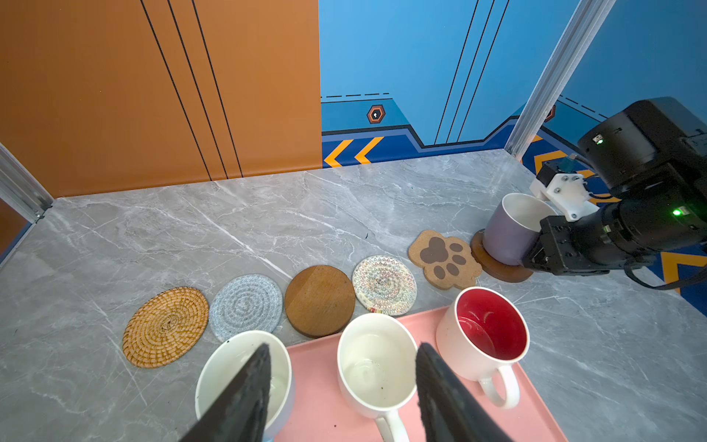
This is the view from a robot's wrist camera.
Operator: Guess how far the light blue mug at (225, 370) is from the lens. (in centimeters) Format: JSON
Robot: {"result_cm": 24.7}
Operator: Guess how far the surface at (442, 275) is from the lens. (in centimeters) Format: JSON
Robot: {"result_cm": 42.3}
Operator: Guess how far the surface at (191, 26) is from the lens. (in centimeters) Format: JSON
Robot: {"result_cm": 41.5}
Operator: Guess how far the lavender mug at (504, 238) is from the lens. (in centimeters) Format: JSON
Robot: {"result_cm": 40.0}
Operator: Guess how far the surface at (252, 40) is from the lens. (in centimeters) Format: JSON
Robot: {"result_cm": 44.7}
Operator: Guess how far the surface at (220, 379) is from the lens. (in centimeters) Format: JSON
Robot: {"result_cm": 24.3}
